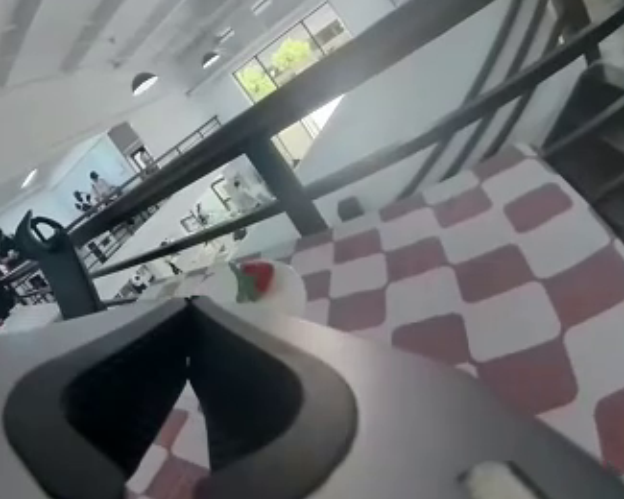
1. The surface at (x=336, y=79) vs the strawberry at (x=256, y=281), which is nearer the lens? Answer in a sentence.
Of the surface at (x=336, y=79) and the strawberry at (x=256, y=281), the camera is closer to the strawberry at (x=256, y=281).
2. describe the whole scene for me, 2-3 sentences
The camera is tilted and looks past a gray and black gripper at a surface with a red and white checkered pattern, where a small red and green item sits on something pale and round. Dark railings run behind it, overlooking a large white room with hanging lamps and big windows. A few people can be seen in the distance on the left.
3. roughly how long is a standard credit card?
About 8.6 cm
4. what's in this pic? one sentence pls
A tilted wrist-camera view over a gripper, showing a checkered tabletop with a red and green item on it, next to a railing above a large bright indoor space.
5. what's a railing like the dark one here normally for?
Stopping people from falling
